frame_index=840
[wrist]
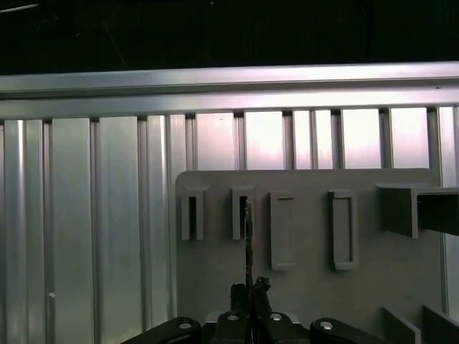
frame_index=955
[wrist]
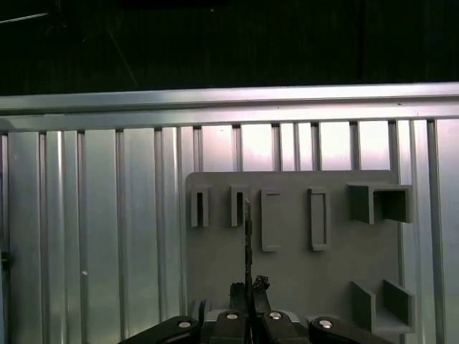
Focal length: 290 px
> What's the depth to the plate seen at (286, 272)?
276 millimeters.
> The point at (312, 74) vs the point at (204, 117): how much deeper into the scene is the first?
Roughly 786 millimeters.
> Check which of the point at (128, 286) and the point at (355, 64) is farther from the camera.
The point at (355, 64) is the more distant one.
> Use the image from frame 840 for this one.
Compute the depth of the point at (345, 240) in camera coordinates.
Somewhere near 212 millimeters.
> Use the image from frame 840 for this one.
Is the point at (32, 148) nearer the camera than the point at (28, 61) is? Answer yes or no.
Yes
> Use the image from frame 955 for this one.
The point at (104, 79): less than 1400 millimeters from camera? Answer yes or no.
Yes
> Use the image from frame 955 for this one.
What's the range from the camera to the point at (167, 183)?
I'd estimate 285 millimeters.
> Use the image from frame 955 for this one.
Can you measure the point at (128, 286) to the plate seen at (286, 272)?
158 millimeters
